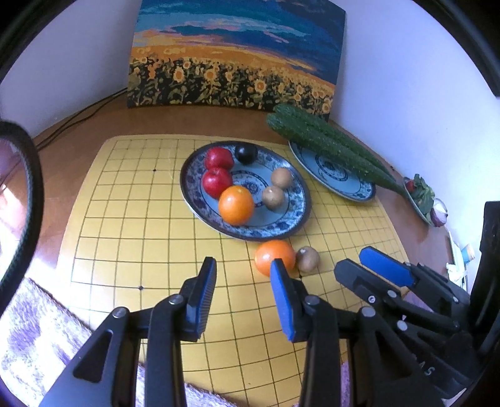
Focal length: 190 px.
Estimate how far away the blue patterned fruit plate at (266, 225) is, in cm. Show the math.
Actual span ~ 14.5 cm
Edge pixels: (180, 177), (311, 206)
Span in pixels = sqrt((311 - 180)**2 + (206 - 177)**2) = 134 px
Distance from the camera = focal length * actual span / span in pixels = 190 * 14.5 / 134 = 20.6 cm
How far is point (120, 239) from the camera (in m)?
0.15
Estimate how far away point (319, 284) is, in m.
0.17
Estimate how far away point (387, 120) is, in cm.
37.9
